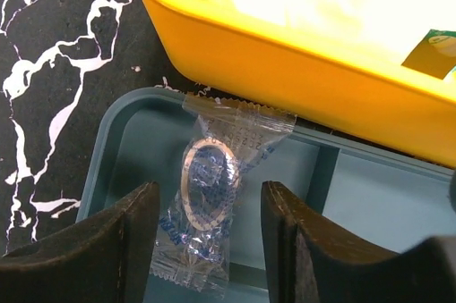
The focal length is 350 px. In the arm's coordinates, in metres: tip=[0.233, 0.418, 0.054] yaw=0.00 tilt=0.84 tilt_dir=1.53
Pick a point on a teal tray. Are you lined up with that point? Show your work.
Teal tray: pixel (386, 196)
Where the gripper would land if it went straight down: (209, 187)
Offset right in the picture ≈ 0.098 m
Offset up in the picture ≈ -0.011 m
Picture right, in the arm's axes = (cos(yaw), sin(yaw)) = (cos(0.00), sin(0.00)) = (1.000, 0.000)
Picture up, in the arm's axes = (-sin(yaw), cos(yaw)) = (0.000, 1.000)
Move = offset right * picture right + offset up * picture up = 0.098 * (1.000, 0.000) + (-0.011) * (0.000, 1.000) = (0.098, -0.011) m
Target = tip + move = (0.233, 0.418) + (0.098, -0.011) = (0.331, 0.407) m
Distance to move = sqrt(0.098^2 + (-0.011)^2) = 0.099 m
Lined up (within 0.02 m)? 0.099 >= 0.02, so no
